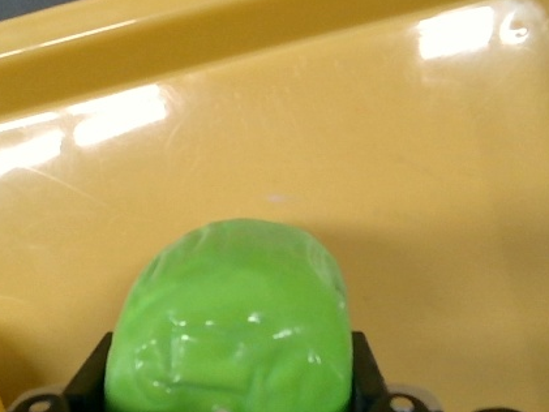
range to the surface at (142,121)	19.3 centimetres
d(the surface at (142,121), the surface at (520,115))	14.5 centimetres
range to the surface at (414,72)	19.3 centimetres
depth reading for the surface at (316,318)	12.3 centimetres
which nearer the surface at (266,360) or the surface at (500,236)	The surface at (266,360)
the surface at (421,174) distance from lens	19.4 centimetres
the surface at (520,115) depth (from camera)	19.3 centimetres
